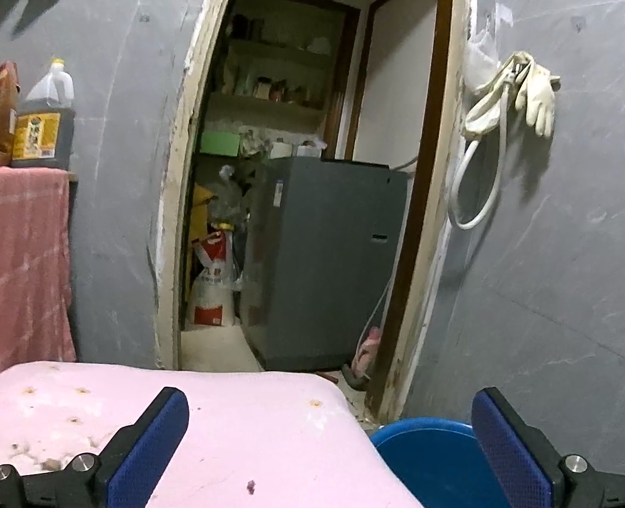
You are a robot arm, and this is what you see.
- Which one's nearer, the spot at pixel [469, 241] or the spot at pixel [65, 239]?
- Going with the spot at pixel [65, 239].
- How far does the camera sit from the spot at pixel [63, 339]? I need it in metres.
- It's 0.530 m away.
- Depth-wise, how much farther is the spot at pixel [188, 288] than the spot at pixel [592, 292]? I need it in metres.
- Around 1.087 m, I think.
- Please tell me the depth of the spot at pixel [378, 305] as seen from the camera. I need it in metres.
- I'd estimate 1.355 m.
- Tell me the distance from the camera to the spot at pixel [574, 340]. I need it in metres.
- That's 0.583 m.
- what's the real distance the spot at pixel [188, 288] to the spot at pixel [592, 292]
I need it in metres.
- The distance is about 1.666 m.
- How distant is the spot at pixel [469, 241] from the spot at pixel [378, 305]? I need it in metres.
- 0.514 m or so.
